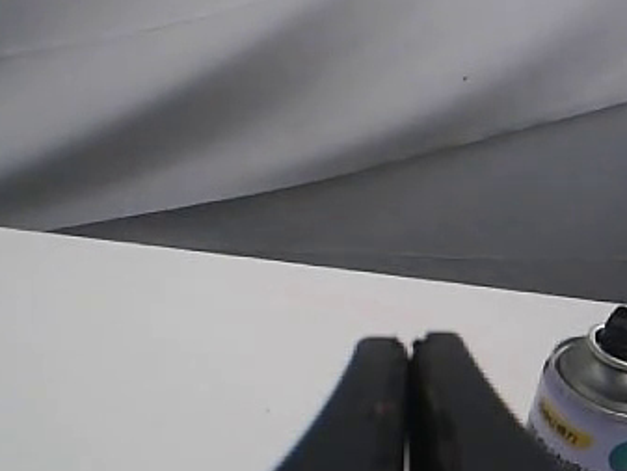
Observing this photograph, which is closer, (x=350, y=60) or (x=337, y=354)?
(x=337, y=354)

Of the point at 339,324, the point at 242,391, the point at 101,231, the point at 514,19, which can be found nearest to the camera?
the point at 242,391

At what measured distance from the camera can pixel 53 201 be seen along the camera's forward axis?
923 millimetres

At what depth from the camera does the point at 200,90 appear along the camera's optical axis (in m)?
0.871

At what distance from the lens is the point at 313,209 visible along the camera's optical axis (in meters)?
0.958

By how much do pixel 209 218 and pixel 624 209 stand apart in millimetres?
447

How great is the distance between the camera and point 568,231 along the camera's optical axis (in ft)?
3.258

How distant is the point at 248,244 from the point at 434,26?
1.004 ft

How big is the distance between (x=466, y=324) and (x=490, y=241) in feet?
1.172

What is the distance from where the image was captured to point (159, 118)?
88.4 cm

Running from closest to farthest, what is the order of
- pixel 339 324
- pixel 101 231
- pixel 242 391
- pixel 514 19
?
pixel 242 391, pixel 339 324, pixel 514 19, pixel 101 231

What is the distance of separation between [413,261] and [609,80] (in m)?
0.286

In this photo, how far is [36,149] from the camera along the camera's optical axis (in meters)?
0.890

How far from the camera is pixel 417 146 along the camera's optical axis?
3.000 ft

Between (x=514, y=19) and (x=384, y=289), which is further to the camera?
(x=514, y=19)

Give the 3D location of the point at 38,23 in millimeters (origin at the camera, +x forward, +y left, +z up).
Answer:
(837, 243, 189)

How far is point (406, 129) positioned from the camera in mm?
903

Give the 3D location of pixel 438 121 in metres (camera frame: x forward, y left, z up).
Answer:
(0.902, -0.124, 0.113)

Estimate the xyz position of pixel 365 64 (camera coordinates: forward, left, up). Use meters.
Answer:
(0.865, -0.049, 0.163)

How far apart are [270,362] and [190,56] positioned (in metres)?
0.368

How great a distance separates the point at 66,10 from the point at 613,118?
537 mm

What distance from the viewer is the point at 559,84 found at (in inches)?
34.97

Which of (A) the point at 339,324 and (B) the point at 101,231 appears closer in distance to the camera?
(A) the point at 339,324
